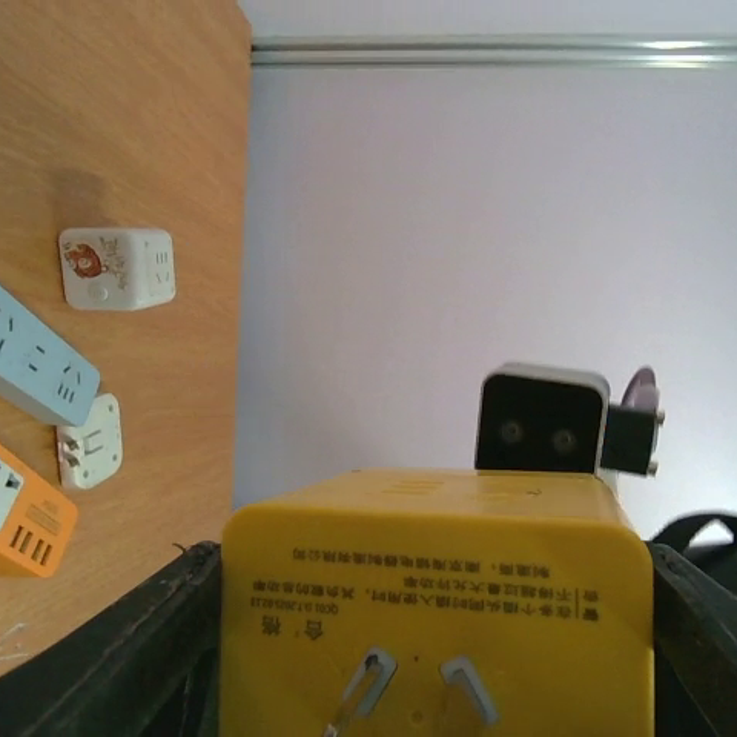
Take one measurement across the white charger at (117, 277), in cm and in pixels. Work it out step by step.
Real span ≈ 5.6 cm
Edge pixels: (117, 228), (117, 309)
Apparent span = 309 - 228 = 81 px
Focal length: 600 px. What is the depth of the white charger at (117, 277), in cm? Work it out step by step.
Depth = focal length × real span / apparent span = 600 × 5.6 / 81 = 41.5 cm
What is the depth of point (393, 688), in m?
0.080
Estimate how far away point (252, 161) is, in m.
0.808
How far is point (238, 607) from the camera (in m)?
0.079
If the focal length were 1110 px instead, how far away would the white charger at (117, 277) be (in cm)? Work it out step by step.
Depth = focal length × real span / apparent span = 1110 × 5.6 / 81 = 76.7 cm
